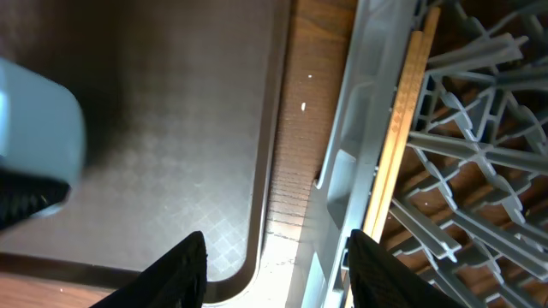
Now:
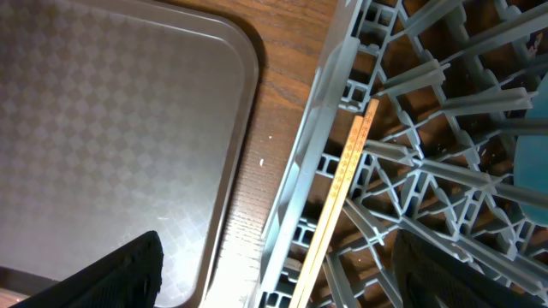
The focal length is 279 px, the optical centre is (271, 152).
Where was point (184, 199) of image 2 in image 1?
[221, 161]
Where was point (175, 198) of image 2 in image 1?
[212, 161]
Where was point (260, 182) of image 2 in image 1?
[304, 130]
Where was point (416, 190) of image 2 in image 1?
[491, 113]
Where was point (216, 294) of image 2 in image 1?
[269, 261]
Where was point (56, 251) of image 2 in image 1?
[91, 234]
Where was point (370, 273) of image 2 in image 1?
[440, 216]
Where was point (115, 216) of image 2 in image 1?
[148, 189]
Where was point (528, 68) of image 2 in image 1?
out of view
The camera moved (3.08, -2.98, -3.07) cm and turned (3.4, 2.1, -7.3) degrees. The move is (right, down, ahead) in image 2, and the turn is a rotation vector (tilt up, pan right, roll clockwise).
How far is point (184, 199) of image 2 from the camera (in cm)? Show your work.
Same point in image 1: (221, 161)
Lens distortion: small
With the camera's turn undone = (221, 161) rotated by (-3.4, -2.1, 7.3) degrees = (208, 171)
Parallax in y = 171 - 199 = -28 px
Pixels from centre = 171 - 152 = 19 px
Depth = (focal length * move down - pixels from centre * move ahead) / parallax = (279 * (-2.98) - 19 * (-3.07)) / (-28) = (-831.42 - (-58.33)) / (-28) = -773.09 / (-28) = 27.6 cm
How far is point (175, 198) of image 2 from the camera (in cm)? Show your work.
Same point in image 1: (212, 161)
Lens distortion: small
With the camera's turn undone = (212, 161) rotated by (-3.4, -2.1, 7.3) degrees = (199, 169)
Parallax in y = 169 - 198 = -29 px
Pixels from centre = 169 - 152 = 17 px
Depth = (focal length * move down - pixels from centre * move ahead) / parallax = (279 * (-2.98) - 17 * (-3.07)) / (-29) = (-831.42 - (-52.19)) / (-29) = -779.23 / (-29) = 26.9 cm
